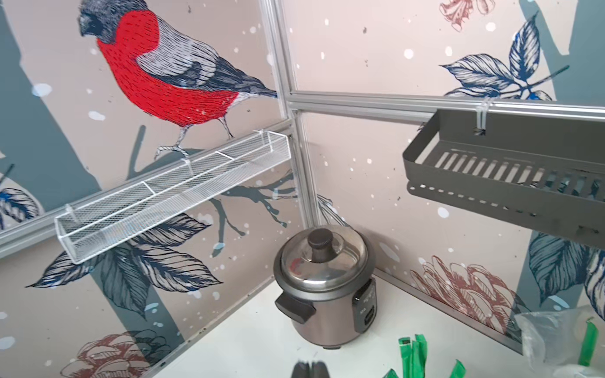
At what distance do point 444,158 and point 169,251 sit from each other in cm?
59.6

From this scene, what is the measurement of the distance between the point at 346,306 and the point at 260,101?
0.493 meters

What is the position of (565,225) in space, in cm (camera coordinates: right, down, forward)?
(28.0, 3.7, 30.3)

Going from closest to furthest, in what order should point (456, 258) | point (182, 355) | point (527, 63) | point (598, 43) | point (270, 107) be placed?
1. point (598, 43)
2. point (527, 63)
3. point (456, 258)
4. point (182, 355)
5. point (270, 107)

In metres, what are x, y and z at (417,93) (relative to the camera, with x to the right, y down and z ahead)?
(0.210, -0.159, 0.542)

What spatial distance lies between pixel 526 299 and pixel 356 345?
33.6cm

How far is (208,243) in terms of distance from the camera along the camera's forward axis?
0.732m

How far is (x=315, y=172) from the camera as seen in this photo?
0.851 meters

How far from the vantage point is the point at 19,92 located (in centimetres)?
46.7

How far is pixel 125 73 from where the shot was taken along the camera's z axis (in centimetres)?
55.2

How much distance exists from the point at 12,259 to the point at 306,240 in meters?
0.505

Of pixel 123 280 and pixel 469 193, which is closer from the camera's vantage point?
pixel 469 193

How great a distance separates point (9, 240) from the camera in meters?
0.459

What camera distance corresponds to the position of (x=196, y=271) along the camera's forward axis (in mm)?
725

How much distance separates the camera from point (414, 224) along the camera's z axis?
662 mm

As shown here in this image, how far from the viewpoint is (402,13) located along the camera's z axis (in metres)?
0.511

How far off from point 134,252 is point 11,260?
0.184 m

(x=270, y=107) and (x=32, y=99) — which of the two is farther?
(x=270, y=107)

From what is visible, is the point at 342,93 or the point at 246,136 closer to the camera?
the point at 342,93

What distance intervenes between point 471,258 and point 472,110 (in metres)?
0.302

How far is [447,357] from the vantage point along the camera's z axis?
54.2cm

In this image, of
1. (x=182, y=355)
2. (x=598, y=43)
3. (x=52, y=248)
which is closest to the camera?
(x=598, y=43)

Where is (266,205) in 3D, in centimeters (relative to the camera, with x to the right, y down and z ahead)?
(-9.9, 4.6, 82.4)
